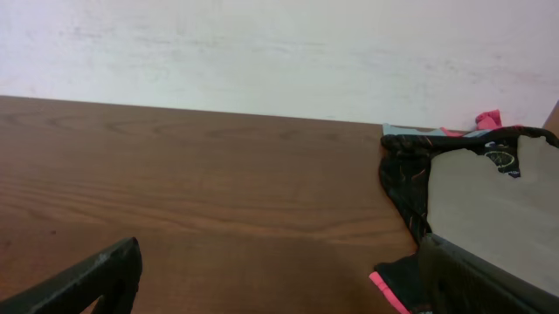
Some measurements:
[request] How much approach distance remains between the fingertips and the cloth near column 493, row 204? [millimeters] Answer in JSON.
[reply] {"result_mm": 226}
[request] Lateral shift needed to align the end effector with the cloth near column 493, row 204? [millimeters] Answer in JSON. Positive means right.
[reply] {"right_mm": 271}
